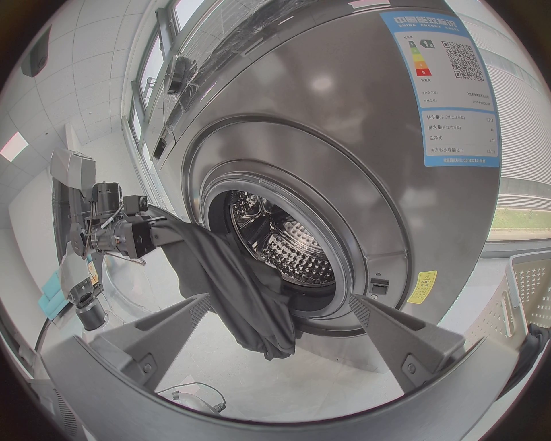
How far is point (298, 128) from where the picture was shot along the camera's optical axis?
0.108 metres

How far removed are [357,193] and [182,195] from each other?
0.349 meters

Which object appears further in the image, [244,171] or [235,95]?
[244,171]

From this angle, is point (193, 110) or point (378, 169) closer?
point (378, 169)

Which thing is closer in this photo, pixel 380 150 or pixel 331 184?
pixel 380 150

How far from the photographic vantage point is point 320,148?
0.355ft

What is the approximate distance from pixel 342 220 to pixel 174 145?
296 millimetres

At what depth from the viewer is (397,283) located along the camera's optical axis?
0.124 m

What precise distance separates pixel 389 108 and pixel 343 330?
1.091ft

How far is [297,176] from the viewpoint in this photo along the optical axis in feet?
0.456

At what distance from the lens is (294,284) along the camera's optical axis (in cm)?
37.7

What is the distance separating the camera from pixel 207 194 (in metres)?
0.248

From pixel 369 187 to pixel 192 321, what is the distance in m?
0.151

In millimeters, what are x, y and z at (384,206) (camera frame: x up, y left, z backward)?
(11, -86, -101)

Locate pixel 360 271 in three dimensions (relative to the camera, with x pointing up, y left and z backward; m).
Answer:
(-0.059, -0.098, -0.153)

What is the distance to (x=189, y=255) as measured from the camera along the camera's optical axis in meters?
0.229

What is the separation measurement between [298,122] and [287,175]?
5.3 centimetres

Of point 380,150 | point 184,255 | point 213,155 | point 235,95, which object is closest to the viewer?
point 380,150

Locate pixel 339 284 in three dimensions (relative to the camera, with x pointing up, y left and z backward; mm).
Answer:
(-84, -84, -178)

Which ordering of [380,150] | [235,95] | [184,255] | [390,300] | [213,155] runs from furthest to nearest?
[184,255] → [213,155] → [390,300] → [235,95] → [380,150]

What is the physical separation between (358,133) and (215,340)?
0.865 meters

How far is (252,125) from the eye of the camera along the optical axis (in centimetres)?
12.9

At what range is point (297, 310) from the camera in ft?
0.964
